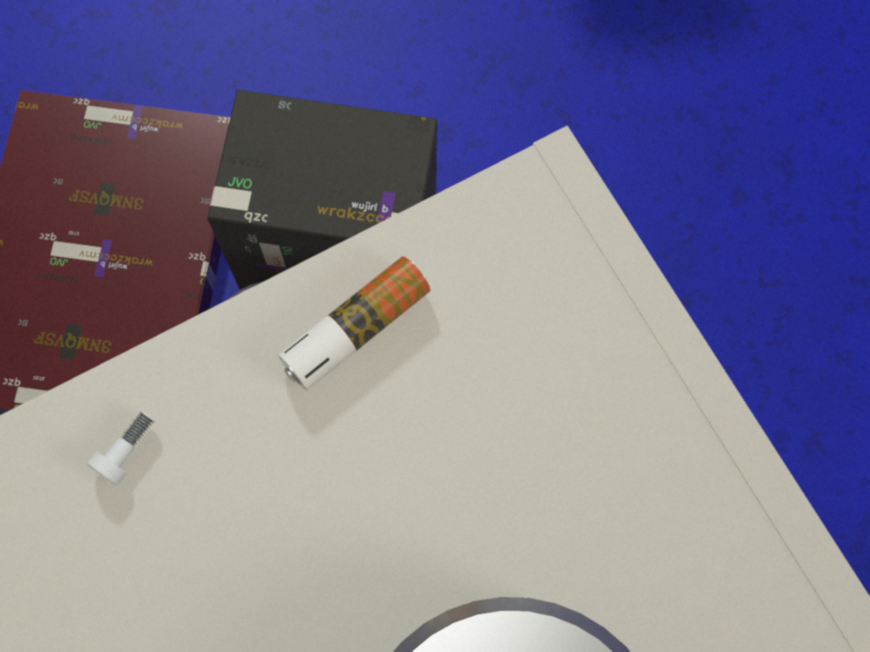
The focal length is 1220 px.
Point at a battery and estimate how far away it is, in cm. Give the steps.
Location: (354, 323)
Edges: (288, 376), (419, 271)
Size in pixels = sqrt((419 - 288)^2 + (376 - 271)^2) = 168 px
True size ≈ 5.1 cm
Distance = focal length * true size / size in pixels = 1220 * 5.1 / 168 = 37.0 cm
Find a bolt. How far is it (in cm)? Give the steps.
Location: (120, 451)
Edges: (101, 475), (147, 415)
Size in pixels = sqrt((147 - 101)^2 + (475 - 415)^2) = 76 px
True size ≈ 2.2 cm
Distance = focal length * true size / size in pixels = 1220 * 2.2 / 76 = 35.3 cm
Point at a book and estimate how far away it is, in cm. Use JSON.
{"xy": [100, 233], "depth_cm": 70.1}
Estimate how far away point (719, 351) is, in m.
0.710
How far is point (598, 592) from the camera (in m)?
0.361
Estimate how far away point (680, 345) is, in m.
0.383
